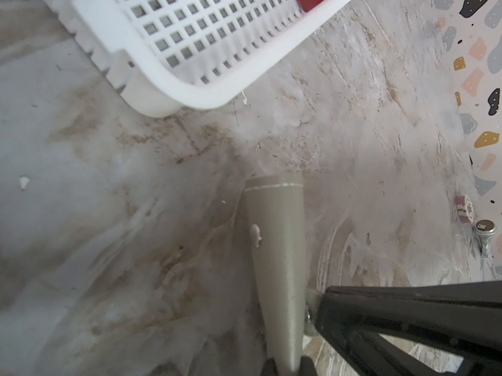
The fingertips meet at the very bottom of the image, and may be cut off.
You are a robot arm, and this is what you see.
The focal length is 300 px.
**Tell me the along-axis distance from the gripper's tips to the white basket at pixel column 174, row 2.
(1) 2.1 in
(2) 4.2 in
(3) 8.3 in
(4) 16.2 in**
(2)

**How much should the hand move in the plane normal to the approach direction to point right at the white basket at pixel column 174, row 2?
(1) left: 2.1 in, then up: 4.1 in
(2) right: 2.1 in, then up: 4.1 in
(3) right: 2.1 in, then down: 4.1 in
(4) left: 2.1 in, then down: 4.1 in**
(1)

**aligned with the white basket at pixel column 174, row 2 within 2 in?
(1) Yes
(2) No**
(2)

